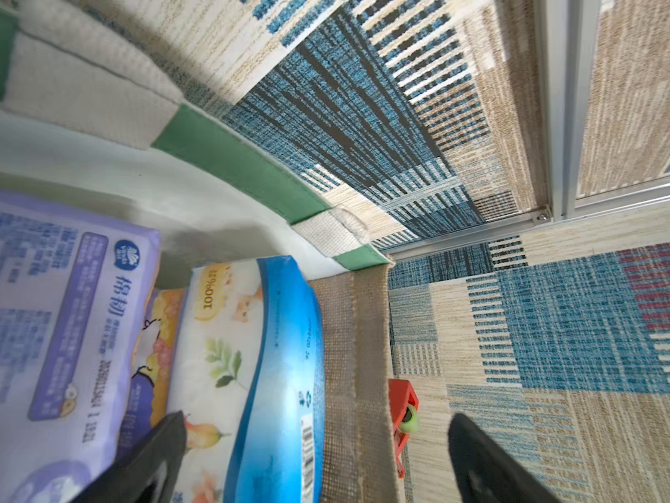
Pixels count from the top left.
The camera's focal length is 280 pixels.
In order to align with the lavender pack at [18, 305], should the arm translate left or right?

Left, no doubt.

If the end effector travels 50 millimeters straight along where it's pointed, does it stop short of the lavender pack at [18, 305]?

No.

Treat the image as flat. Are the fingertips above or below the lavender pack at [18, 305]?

In the image, the fingertips are below the lavender pack at [18, 305].

